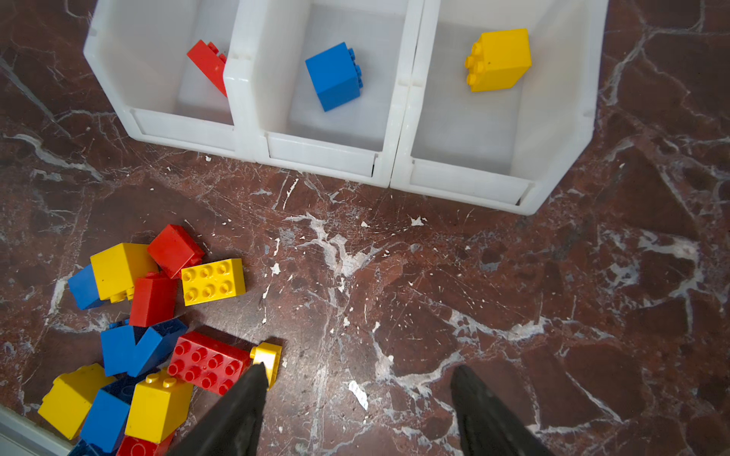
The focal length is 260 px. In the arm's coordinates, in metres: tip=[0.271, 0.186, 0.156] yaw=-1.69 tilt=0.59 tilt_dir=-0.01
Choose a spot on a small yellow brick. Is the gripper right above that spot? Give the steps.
Small yellow brick: at (163, 395)
Spot straight below the gripper: (365, 306)
Offset right in the picture ≈ -0.167 m
Offset up in the picture ≈ -0.063 m
Picture right, in the arm's axes = (cos(yaw), sin(yaw)) = (cos(-1.69), sin(-1.69)) = (-0.119, -0.993)
Picture up, in the arm's axes = (-sin(yaw), cos(yaw)) = (0.993, -0.119)
Move = offset right × picture right + offset up × picture up = -0.167 × (-0.119, -0.993) + (-0.063) × (0.993, -0.119) = (-0.043, 0.173) m
Target = tip + move = (0.271, 0.186) + (-0.043, 0.173) = (0.228, 0.359) m
Distance to move = √((-0.043)² + 0.173²) = 0.178 m
Lined up (within 0.02 m)? 0.178 ≥ 0.02, so no
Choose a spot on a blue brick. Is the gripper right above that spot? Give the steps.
Blue brick: at (335, 75)
Spot straight below the gripper: (365, 306)
Offset right in the picture ≈ -0.023 m
Offset up in the picture ≈ 0.190 m
Picture right, in the arm's axes = (cos(yaw), sin(yaw)) = (cos(-1.69), sin(-1.69)) = (-0.119, -0.993)
Picture up, in the arm's axes = (-sin(yaw), cos(yaw)) = (0.993, -0.119)
Move = offset right × picture right + offset up × picture up = -0.023 × (-0.119, -0.993) + 0.190 × (0.993, -0.119) = (0.191, 0.000) m
Target = tip + move = (0.271, 0.186) + (0.191, 0.000) = (0.462, 0.186) m
Distance to move = √(0.191² + 0.000²) = 0.191 m
Lined up (within 0.02 m)? 0.191 ≥ 0.02, so no
